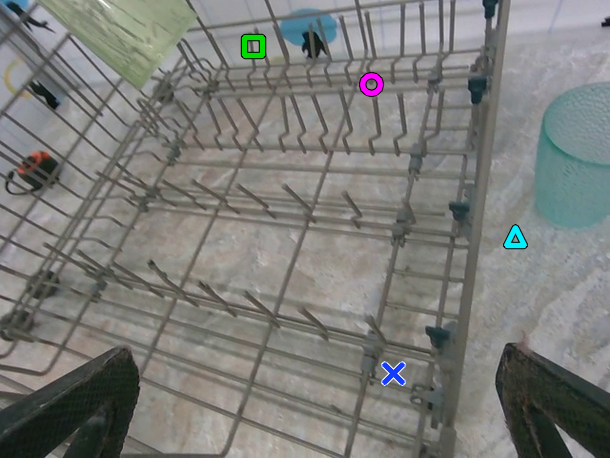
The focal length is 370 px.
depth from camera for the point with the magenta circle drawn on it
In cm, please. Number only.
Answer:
47.4
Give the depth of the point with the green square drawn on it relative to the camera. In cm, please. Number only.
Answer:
58.0
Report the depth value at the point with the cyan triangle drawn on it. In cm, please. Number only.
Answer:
32.4
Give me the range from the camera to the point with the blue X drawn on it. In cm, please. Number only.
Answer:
29.8
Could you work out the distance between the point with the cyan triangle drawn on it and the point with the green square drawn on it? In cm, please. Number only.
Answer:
47.1
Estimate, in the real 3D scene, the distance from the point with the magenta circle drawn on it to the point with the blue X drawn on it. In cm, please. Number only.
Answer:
34.8
